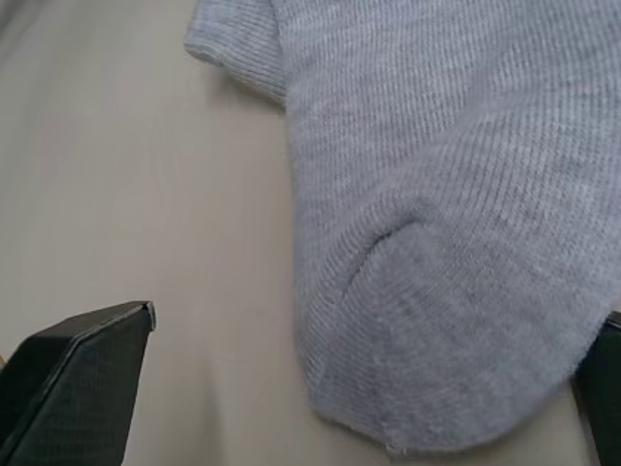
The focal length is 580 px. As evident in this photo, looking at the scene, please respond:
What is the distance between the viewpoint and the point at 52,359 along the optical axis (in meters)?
0.07

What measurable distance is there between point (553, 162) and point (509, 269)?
18 mm

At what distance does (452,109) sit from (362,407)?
2.25 inches

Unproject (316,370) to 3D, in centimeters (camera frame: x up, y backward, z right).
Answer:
(-2.7, -11.0, 0.1)

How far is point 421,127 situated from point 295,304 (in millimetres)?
43

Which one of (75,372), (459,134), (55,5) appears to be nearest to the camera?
(75,372)

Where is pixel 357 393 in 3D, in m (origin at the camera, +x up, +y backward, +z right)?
(-0.029, -0.103, 0.009)

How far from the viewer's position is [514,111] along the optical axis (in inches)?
3.72

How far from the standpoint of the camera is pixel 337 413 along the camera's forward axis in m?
0.10

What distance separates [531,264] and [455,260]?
12mm

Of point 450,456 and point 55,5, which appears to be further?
point 55,5

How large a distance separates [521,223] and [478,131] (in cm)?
1.8

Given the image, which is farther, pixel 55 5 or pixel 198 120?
pixel 55 5

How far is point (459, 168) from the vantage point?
94mm

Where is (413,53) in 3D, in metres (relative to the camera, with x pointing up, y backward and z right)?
(0.036, -0.119, 0.021)

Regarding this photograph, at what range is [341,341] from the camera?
10.6 centimetres

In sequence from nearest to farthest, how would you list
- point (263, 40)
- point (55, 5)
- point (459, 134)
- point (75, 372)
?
point (75, 372), point (459, 134), point (263, 40), point (55, 5)

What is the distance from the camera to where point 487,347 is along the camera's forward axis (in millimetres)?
91

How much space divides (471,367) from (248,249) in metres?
0.06

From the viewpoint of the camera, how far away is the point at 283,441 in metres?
0.11

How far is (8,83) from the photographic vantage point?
0.25 meters

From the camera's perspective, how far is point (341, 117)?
12.1 centimetres

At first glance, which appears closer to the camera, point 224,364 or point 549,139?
point 549,139
